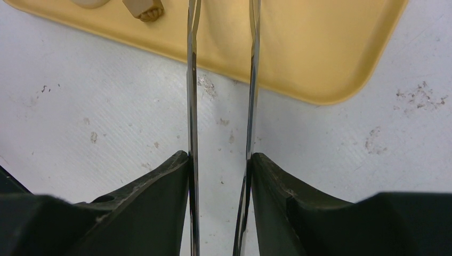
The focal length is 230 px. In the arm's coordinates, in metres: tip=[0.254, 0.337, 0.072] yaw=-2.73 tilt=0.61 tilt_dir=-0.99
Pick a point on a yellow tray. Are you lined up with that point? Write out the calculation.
Yellow tray: pixel (325, 37)
Going straight down, the gripper lands at: (228, 130)
Gap right in the image ≈ 0.074 m
Gap up in the image ≈ 0.078 m
Image right, in the arm's axes = (cos(yaw), sin(yaw)) = (cos(-2.73), sin(-2.73)) = (-0.916, -0.400)
Image up, in the arm's axes = (-sin(yaw), cos(yaw)) = (0.400, -0.916)
Move = gap right * image right + gap up * image up = 0.074 * (-0.916, -0.400) + 0.078 * (0.400, -0.916) = (-0.037, -0.101) m
New position = tip + move = (0.254, 0.337) + (-0.037, -0.101) = (0.217, 0.236) m
Length of the move = sqrt((-0.037)^2 + (-0.101)^2) = 0.108 m
Lined up (within 0.02 m)? 0.108 >= 0.02, so no
